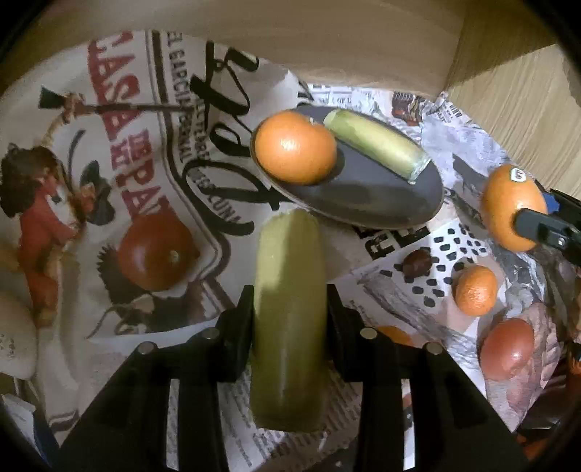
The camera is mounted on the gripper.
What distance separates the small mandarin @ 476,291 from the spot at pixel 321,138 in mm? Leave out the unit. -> 152
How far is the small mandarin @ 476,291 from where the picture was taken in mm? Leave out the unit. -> 107
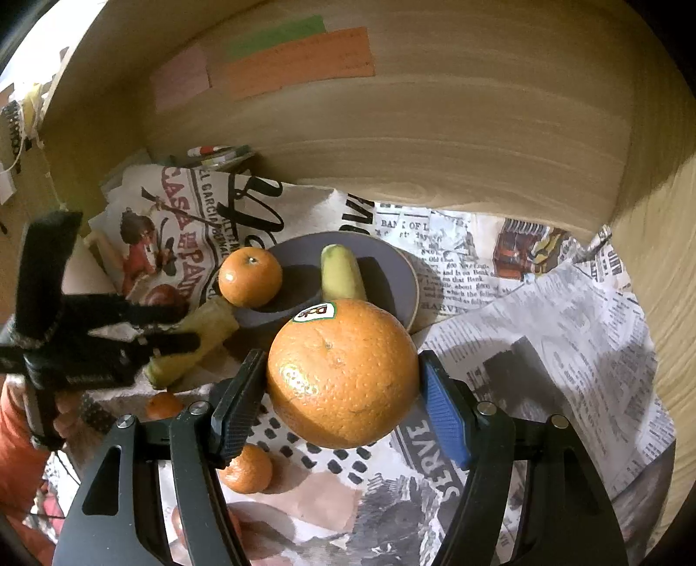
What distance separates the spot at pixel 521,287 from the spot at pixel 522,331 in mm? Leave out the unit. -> 69
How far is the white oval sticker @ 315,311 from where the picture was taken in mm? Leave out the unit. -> 110
